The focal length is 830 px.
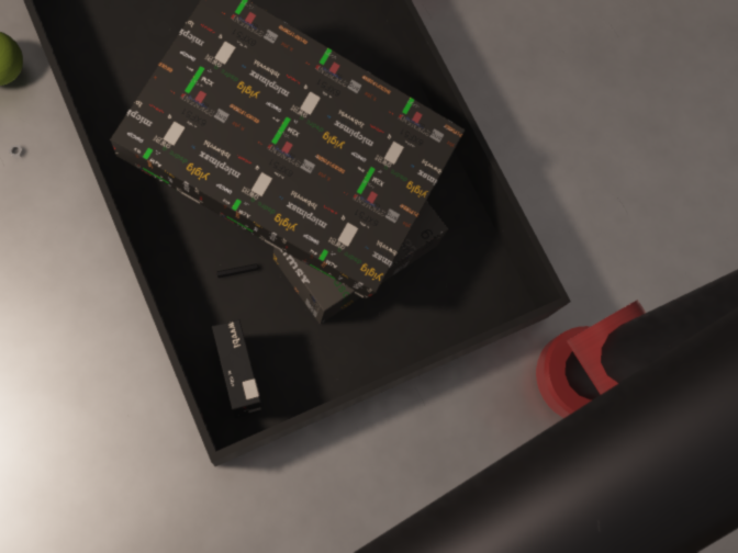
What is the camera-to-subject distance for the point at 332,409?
81.9 centimetres

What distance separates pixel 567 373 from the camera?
880 millimetres

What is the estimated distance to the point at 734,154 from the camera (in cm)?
102.8

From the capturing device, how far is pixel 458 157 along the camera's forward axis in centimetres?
97.6

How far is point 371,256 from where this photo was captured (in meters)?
0.813

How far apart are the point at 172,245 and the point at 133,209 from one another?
6.1cm

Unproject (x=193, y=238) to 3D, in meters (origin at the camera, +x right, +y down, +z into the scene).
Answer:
(-0.194, -0.042, 0.909)

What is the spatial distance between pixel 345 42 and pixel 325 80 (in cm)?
19.3

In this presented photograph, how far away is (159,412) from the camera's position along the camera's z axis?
85.6cm

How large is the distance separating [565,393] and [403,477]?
19.3cm

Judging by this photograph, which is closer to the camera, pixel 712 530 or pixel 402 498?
pixel 712 530

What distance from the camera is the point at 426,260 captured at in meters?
0.936

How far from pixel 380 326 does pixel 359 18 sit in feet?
1.270

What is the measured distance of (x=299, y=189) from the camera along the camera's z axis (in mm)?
808

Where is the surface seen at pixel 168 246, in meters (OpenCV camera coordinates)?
(-0.221, -0.033, 0.903)

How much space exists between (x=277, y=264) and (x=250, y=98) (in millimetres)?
193

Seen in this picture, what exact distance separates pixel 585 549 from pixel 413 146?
61.2 centimetres

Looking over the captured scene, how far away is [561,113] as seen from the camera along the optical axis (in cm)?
101.4

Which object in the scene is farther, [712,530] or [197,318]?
[197,318]

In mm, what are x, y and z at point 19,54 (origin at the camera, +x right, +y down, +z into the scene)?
(-390, -248, 909)
